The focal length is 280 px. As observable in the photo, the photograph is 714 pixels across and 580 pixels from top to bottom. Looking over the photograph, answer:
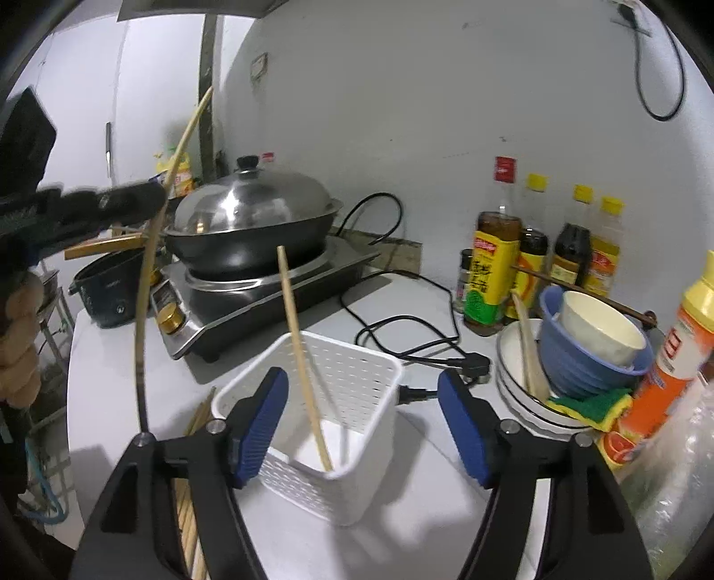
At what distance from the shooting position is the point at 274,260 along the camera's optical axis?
37.9 centimetres

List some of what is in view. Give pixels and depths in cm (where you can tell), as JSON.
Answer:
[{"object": "orange bottle", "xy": [678, 357]}, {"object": "white perforated basket", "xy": [357, 379], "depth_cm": 21.2}, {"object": "black power cord", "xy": [415, 330]}, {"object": "induction cooker", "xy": [263, 290], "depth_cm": 36.2}, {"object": "lidded wok", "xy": [250, 219], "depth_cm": 34.1}]

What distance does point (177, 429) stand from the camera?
239 mm

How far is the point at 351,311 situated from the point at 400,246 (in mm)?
207

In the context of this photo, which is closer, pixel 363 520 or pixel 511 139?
pixel 363 520

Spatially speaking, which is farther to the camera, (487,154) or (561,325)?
(487,154)

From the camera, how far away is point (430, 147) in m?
0.451

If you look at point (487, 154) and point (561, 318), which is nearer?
point (561, 318)

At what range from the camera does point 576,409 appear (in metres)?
0.180

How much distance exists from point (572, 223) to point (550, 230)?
66 mm

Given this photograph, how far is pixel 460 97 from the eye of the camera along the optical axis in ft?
1.200

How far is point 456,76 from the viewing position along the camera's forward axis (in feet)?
1.146

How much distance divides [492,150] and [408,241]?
10.31 inches

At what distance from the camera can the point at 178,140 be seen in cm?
84.1

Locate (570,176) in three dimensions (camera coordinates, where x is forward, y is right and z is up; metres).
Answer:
(0.306, 0.334, 0.195)

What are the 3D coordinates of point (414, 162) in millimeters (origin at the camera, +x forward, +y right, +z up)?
(487, 105, 269)

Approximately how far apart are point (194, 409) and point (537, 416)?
0.387 metres

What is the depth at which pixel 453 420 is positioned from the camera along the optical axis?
3.76 inches
